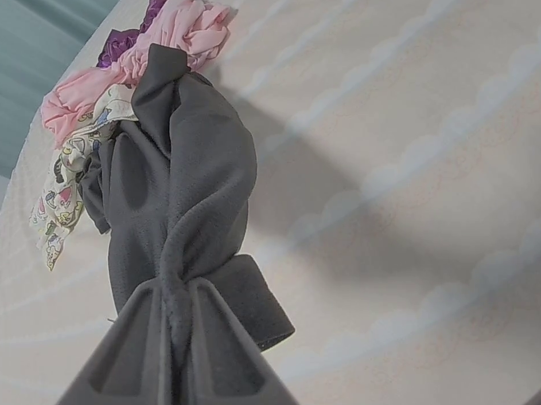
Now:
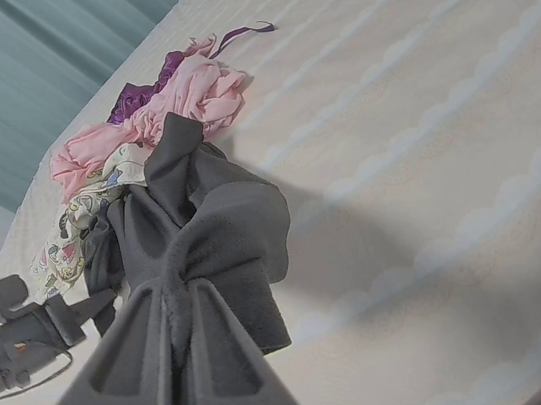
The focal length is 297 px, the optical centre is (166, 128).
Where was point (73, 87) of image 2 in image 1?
[58, 45]
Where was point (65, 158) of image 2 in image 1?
[55, 104]
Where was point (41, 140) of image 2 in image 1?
[31, 102]
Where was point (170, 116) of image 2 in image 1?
[154, 46]
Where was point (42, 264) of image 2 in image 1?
[40, 213]
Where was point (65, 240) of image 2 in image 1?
[61, 184]
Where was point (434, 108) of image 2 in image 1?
[413, 19]
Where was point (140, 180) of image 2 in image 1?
[130, 115]
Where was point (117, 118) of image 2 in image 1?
[104, 63]
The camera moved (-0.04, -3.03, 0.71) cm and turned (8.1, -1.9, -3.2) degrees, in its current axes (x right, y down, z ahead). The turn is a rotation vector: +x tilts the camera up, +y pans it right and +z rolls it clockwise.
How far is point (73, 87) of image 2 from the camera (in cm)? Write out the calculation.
Match in image 1: (58, 45)
Lens distortion: too large to triangulate
Depth by eye ≈ 179.2 cm
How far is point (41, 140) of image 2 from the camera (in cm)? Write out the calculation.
Match in image 1: (31, 102)
Lens distortion: too large to triangulate
Depth by eye ≈ 203.9 cm
